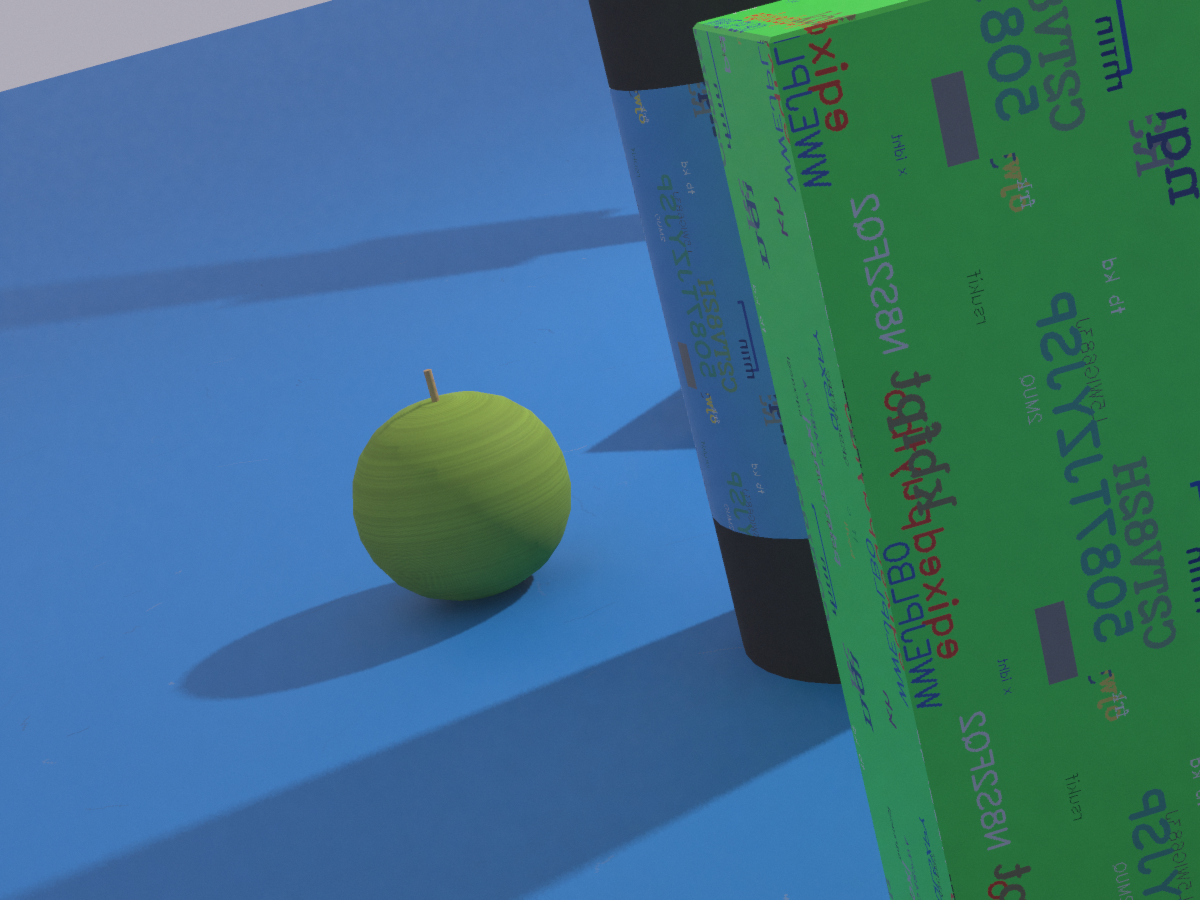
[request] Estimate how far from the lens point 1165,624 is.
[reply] 33.9 centimeters.
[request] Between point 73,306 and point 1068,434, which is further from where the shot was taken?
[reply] Point 73,306.
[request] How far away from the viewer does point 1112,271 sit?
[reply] 32.2 centimeters.
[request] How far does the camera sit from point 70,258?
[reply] 165.5 centimeters.
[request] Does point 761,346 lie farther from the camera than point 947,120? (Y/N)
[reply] Y.
